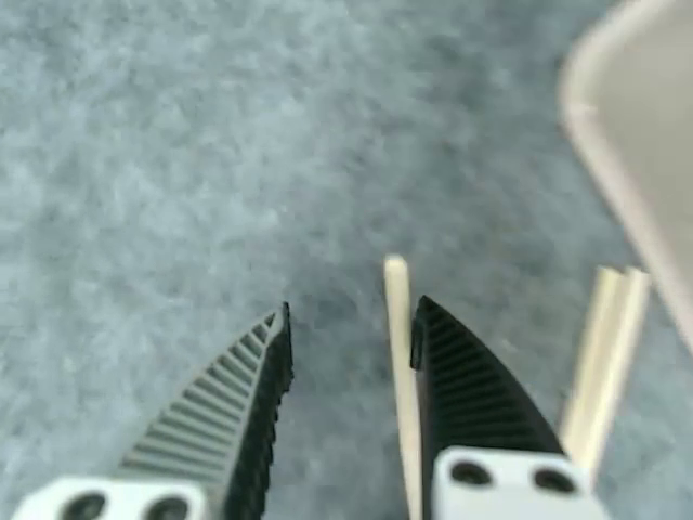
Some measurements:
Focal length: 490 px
I need to know: is the spot at <303, 79> over 20 centimetres from the camera? Answer yes or no.
Answer:
no
I need to know: is the spot at <258, 261> over 9.9 centimetres from the camera? Answer yes or no.
Answer:
yes
I need to know: is the spot at <367, 446> over 7.6 centimetres from the camera? Answer yes or no.
Answer:
yes
I need to know: is the spot at <76, 275> over 5.7 centimetres from the camera? Answer yes or no.
Answer:
yes
I need to know: is the spot at <391, 488> over 30 centimetres from the camera? Answer yes or no.
Answer:
no
I need to know: is the spot at <244, 20> over 8 centimetres from the camera? Answer yes or no.
Answer:
yes
Where along the depth axis is the spot at <134, 310>, counting from the camera in centimeters?
Answer:
12.0 centimetres or so.
